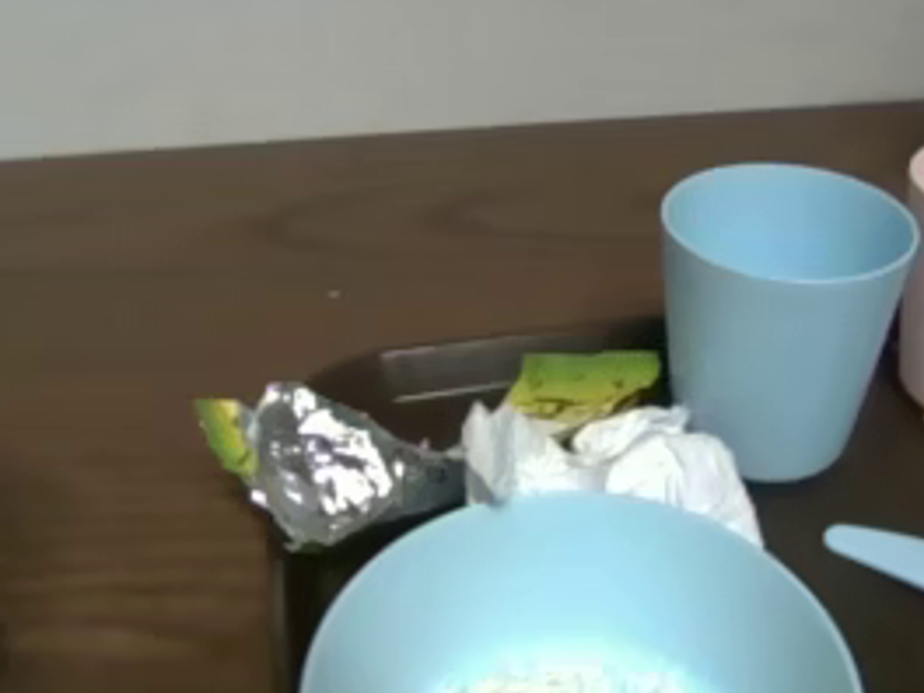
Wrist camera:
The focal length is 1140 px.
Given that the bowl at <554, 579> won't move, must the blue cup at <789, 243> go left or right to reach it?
left
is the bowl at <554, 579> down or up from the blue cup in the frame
down
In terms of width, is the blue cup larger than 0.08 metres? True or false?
false
